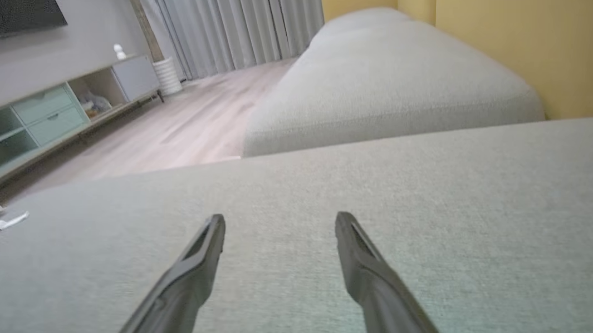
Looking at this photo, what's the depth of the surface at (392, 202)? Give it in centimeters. Looks like 23.5 cm.
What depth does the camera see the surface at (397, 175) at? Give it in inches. About 10.7 in.
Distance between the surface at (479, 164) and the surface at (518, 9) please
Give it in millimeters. It's about 557 mm.
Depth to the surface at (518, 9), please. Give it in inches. 24.2 in or so.
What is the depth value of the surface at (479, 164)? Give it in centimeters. The camera is 26.3 cm from the surface at (479, 164).
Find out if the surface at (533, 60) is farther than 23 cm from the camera yes
